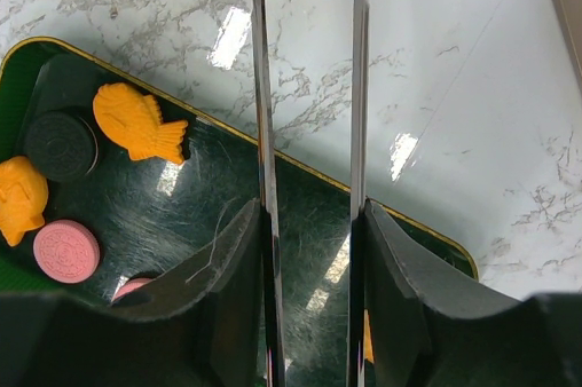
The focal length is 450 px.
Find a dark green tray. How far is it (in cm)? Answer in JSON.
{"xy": [152, 212], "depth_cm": 29.4}
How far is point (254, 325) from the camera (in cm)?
11.0
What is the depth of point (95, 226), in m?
0.300
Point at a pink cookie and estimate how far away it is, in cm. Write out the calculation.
Position in the image: (65, 247)
Opposite edges: (49, 225), (84, 278)
Size in the image = √((84 - 49)² + (278 - 225)²) = 64 px
True size ≈ 4.3 cm
Depth = focal length × true size / size in the image = 450 × 4.3 / 64 = 30.2 cm
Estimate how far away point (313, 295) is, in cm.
30.0
